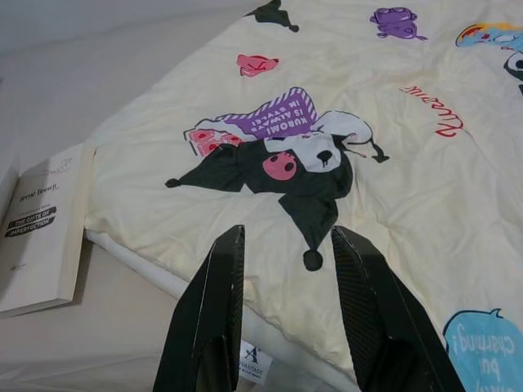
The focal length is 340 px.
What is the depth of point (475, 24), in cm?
61.0
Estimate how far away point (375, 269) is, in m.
0.084
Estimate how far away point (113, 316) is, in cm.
36.2
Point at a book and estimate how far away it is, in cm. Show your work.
Location: (45, 229)
Edges: (31, 311), (50, 157)
Size in the image = sqrt((50 - 31)^2 + (311 - 157)^2) = 155 px
True size: about 19.5 cm
Depth = focal length * true size / size in the image = 340 * 19.5 / 155 = 42.8 cm
